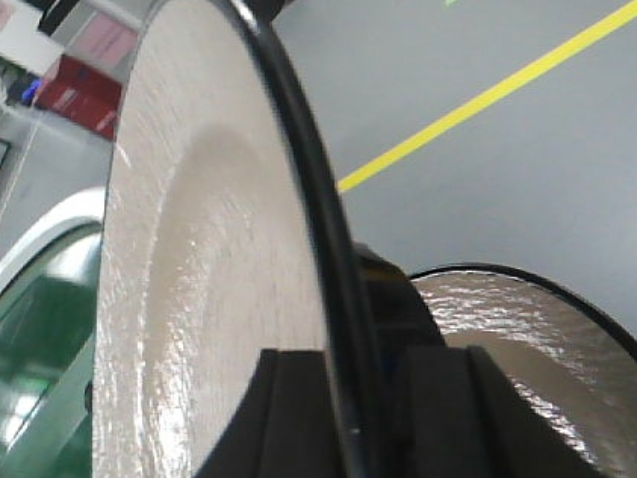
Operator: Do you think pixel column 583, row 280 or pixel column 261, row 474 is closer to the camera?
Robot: Pixel column 261, row 474.
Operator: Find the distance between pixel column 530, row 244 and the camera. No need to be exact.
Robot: I'd estimate 1.6 m.
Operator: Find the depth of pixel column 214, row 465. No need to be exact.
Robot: The depth is 0.1 m.
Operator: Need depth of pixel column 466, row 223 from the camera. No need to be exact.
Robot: Pixel column 466, row 223 sits about 1.8 m away.
